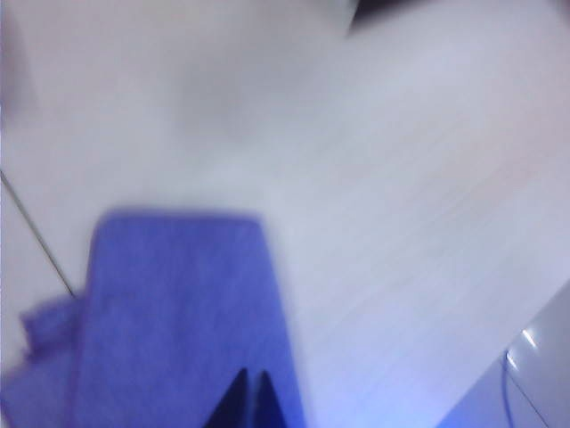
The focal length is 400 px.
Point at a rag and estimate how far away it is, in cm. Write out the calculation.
Location: (178, 312)
Edge pixels: (23, 319), (284, 319)
Size in the image = 284 - 23 = 261 px
True size ≈ 16.7 cm
Depth = focal length · true size / size in the image = 400 · 16.7 / 261 = 25.6 cm
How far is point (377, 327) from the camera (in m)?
0.322
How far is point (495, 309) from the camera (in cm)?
35.6
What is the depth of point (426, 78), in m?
0.409
